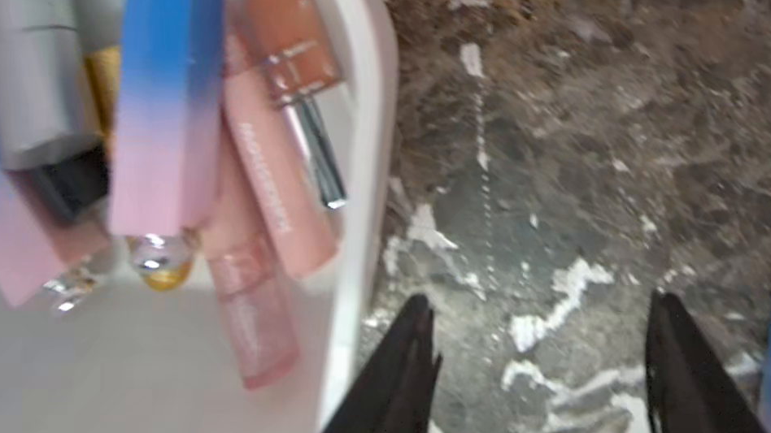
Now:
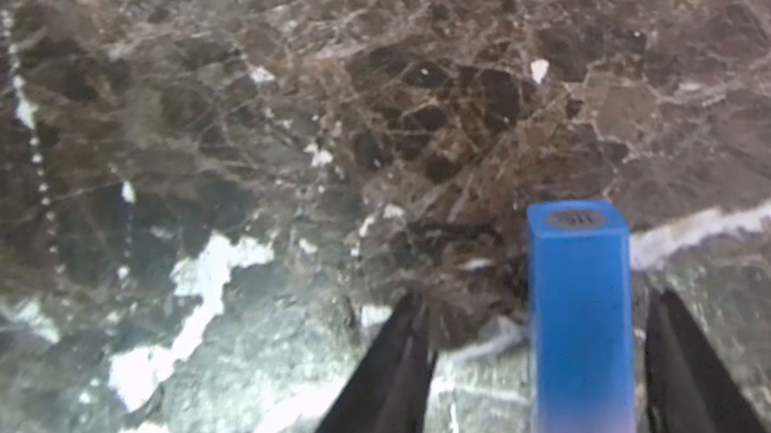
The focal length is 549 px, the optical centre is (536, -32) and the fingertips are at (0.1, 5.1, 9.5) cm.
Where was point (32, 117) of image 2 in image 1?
[486, 163]
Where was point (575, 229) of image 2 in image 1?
out of view
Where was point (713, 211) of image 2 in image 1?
out of view
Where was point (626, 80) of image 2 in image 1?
out of view
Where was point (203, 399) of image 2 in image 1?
[561, 355]
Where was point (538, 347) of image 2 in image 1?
out of view
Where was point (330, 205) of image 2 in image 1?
[650, 257]
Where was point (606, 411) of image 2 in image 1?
out of view
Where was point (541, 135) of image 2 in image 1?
out of view
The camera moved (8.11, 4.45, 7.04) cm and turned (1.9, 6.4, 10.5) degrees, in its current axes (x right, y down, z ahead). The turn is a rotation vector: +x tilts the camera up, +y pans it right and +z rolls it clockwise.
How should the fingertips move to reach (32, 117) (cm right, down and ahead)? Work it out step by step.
In image 1: (486, 163)
Lens distortion: small
With the camera's turn undone = (486, 163) rotated by (-1.9, -6.4, -10.5) degrees = (462, 198)
Parallax in x = 462 − 32 = 430 px
Pixels from centre = 462 − 536 = -74 px
Depth = (focal length × move right − pixels from centre × move ahead) / parallax = (549 × 8.11 − (-74) × 7.04) / 430 = (4452.39 − (-520.96)) / 430 = 4973.35 / 430 = 11.6 cm
Right of the camera ≈ -10.7 cm
Down from the camera ≈ 2.9 cm
Offset = (right, down, depth) − fingertips = (-10.7, 2.9, 11.6) − (0.1, 5.1, 9.5) = (-10.8, -2.2, 2.1) cm
Is that point where the fingertips would close? no
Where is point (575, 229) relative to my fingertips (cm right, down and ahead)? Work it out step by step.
In image 1: out of view, so can't triangulate
Depth ≈ 11.0 cm
Right of the camera ≈ 0.8 cm
Down from the camera ≈ 4.9 cm
Offset = (right, down, depth) − fingertips = (0.8, 4.9, 11.0) − (0.1, 5.1, 9.5) = (0.7, -0.2, 1.5) cm
Is that point where the fingertips would close? maybe
